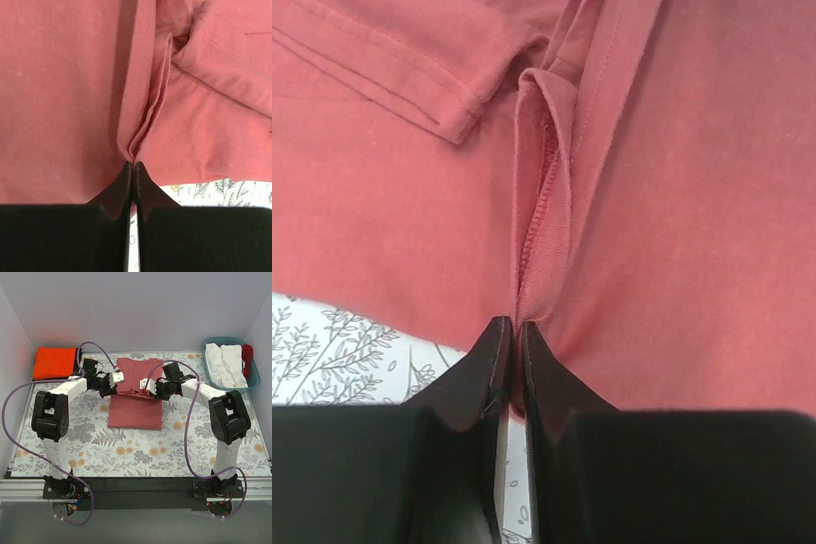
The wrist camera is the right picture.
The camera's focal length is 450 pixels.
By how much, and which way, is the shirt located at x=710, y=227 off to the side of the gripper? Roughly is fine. My estimate is 8 centimetres right.
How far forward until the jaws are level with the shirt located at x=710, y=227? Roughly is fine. The shirt located at x=710, y=227 is 5 centimetres ahead.
